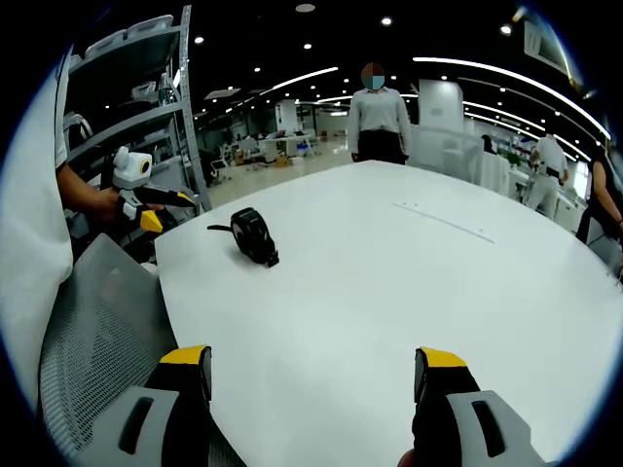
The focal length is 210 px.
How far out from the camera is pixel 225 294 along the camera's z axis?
0.287 meters

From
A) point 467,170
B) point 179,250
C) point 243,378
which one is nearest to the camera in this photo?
point 243,378

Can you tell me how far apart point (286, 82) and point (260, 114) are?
1.275 meters

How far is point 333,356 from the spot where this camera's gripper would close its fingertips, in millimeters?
95

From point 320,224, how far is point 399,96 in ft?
4.824

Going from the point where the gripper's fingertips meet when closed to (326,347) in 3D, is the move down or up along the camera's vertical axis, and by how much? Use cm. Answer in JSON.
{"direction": "down", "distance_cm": 5.0}

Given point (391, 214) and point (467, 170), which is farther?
point (467, 170)

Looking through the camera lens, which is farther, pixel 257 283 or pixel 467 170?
pixel 467 170

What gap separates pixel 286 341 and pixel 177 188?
4.194 feet

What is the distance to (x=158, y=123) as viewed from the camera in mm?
783

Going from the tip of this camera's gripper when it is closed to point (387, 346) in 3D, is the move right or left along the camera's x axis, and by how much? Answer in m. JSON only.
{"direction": "right", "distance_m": 0.078}

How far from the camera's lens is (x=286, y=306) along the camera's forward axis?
26.3 centimetres

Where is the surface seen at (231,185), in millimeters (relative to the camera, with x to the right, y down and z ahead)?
(-1584, -1168, 3573)

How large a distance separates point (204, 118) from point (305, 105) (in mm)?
2896

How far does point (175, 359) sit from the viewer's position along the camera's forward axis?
0.082 m

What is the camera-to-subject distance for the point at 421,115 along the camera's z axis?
3.611 m

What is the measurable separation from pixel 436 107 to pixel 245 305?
5.138 metres

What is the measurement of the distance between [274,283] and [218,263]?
0.133 metres

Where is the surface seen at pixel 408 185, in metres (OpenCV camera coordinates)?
(0.317, -0.208, 0.626)

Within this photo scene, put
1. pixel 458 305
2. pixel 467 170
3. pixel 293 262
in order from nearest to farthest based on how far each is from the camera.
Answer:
pixel 458 305, pixel 293 262, pixel 467 170

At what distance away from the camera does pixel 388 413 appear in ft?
0.455

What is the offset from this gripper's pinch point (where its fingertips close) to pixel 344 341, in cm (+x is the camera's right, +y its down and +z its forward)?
(2.9, 4.6, 8.9)

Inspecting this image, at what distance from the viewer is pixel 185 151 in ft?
3.119

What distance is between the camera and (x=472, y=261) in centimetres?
29.7

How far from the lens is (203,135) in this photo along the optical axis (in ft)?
14.659

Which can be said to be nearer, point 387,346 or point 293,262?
point 387,346

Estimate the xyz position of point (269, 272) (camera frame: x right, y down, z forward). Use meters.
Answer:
(-0.072, 0.042, 0.321)
